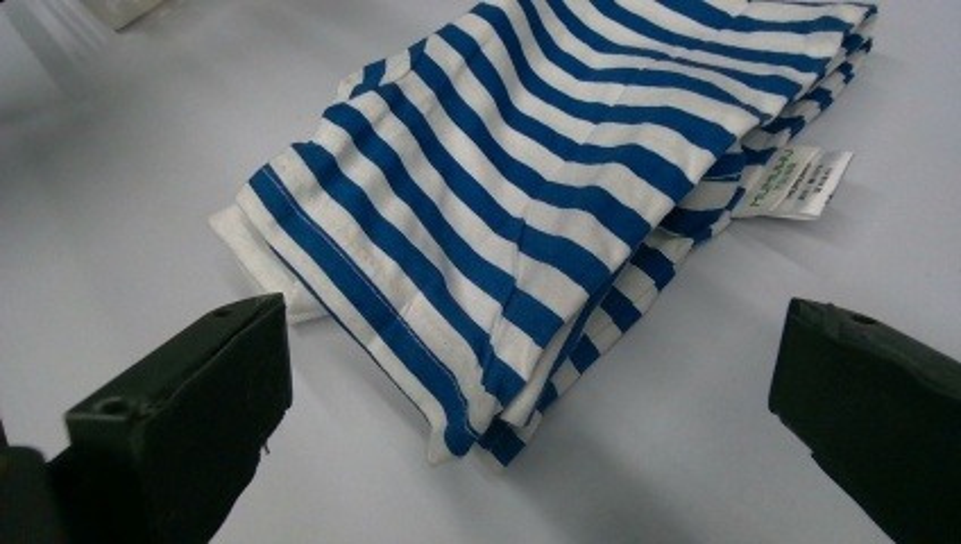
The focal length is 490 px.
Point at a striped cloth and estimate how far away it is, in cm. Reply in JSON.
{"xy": [531, 155], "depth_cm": 17.7}
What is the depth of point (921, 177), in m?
0.156
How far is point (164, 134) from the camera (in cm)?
26.0
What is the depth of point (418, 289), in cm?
15.2
